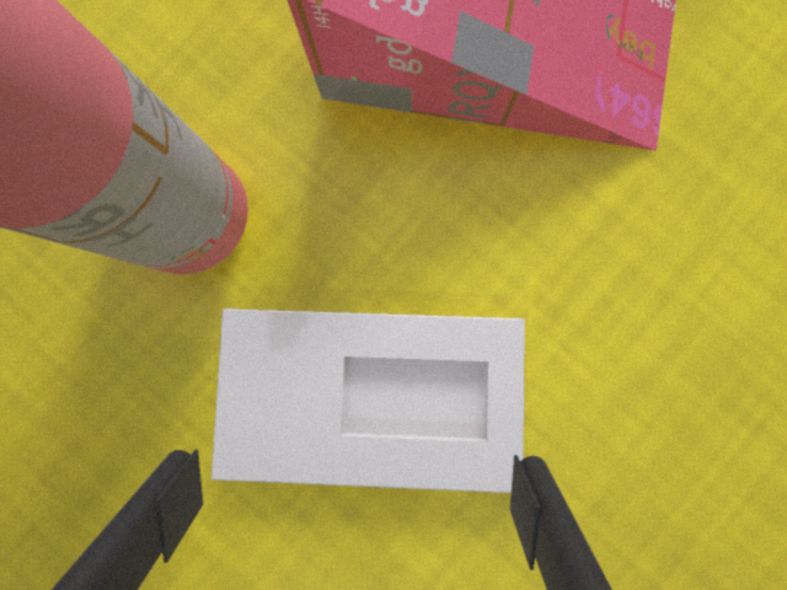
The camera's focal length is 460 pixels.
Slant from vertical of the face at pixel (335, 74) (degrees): 0
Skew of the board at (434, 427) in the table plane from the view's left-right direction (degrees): 2
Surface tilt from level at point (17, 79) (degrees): 68
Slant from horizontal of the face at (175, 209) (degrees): 90
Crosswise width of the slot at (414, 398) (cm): 2.5
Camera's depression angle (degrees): 85
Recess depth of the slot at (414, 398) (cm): 0.5
